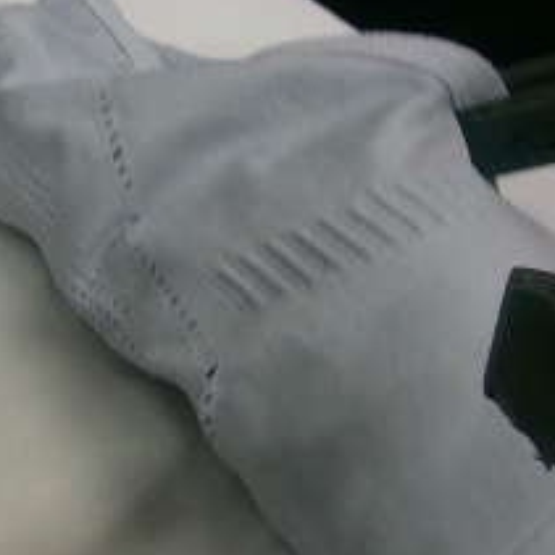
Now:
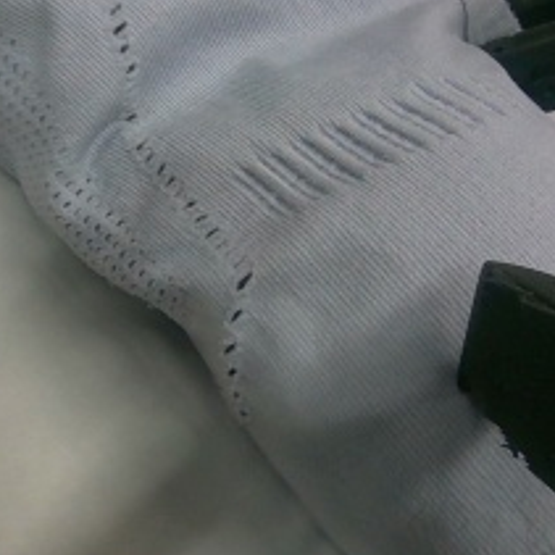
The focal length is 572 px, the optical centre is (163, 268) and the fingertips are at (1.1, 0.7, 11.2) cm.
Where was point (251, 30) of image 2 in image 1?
[237, 134]
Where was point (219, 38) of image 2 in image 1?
[208, 144]
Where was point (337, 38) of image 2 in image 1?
[313, 138]
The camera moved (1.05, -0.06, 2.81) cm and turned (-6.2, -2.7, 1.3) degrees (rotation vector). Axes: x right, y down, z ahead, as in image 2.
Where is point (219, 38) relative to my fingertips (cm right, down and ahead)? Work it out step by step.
Same point in image 1: (208, 144)
Lens distortion: small
Corrected for the turn = (208, 144) rotated by (6.2, 2.7, -1.3) degrees = (233, 75)
Disparity in y = 75 - 38 = 37 px
Pixels from centre = 75 - 268 = -193 px
Depth = (focal length * move down - pixels from centre * move ahead) / disparity = (572 * (-0.06) - (-193) * 2.81) / 37 = (-34.32 - (-542.33)) / 37 = 508.01 / 37 = 13.7 cm
Right of the camera = (x - centre x) * depth / focal length = (219 - 163) * 13.7 / 572 = 1.3 cm
Down from the camera = (y - centre y) * depth / focal length = (38 - 268) * 13.7 / 572 = -5.5 cm
From the fingertips = (right, down, depth) - fingertips = (1.3, -5.5, 13.7) - (1.1, 0.7, 11.2) = (0.2, -6.2, 2.5) cm
Between the fingers? no
